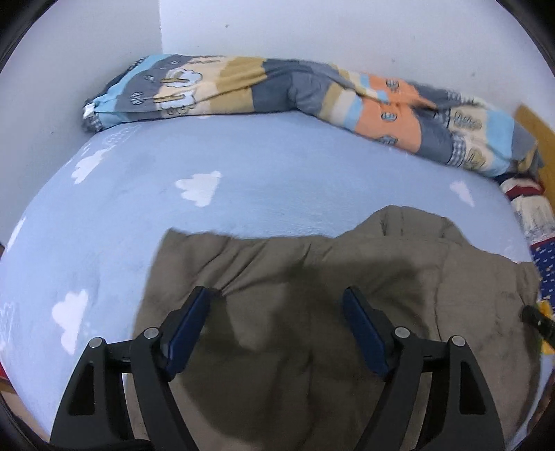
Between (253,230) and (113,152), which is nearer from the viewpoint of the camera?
(253,230)

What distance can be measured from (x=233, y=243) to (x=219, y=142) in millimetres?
343

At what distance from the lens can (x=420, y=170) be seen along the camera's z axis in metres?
0.411

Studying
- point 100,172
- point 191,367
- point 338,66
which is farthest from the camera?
point 338,66

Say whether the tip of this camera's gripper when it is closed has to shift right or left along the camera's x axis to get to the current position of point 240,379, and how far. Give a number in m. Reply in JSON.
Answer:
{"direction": "left", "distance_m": 0.020}

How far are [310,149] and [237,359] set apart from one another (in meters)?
0.398

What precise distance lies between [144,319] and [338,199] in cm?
30.3

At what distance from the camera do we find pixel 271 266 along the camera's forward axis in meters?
0.129

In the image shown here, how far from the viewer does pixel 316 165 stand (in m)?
0.375

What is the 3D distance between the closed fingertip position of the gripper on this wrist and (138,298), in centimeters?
18.9

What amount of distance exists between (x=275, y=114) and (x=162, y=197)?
366 millimetres

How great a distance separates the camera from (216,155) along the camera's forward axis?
14.95 inches

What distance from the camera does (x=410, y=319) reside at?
0.104m

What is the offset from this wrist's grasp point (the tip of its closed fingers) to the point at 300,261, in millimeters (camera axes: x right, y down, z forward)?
(15, -17, 1)

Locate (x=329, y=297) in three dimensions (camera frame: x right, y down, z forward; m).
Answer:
(0.032, 0.039, 0.122)

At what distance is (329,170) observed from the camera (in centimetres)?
37.0

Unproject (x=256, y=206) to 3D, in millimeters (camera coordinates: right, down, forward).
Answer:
(-28, -37, 306)

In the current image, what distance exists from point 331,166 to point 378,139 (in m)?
0.188

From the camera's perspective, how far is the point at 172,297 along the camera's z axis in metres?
0.122

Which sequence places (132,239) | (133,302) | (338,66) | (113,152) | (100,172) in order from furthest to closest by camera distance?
(338,66), (113,152), (100,172), (132,239), (133,302)

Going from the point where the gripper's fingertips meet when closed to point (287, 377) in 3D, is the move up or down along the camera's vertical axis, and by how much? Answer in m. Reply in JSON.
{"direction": "down", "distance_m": 0.048}

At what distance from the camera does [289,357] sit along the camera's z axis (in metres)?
0.108

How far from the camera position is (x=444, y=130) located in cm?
40.0

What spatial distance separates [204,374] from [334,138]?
0.492 metres

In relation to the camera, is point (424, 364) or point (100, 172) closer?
point (424, 364)

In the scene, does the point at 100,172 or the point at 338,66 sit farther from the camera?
the point at 338,66

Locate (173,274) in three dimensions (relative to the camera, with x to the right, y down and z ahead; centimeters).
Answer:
(-6.8, 2.8, 12.9)
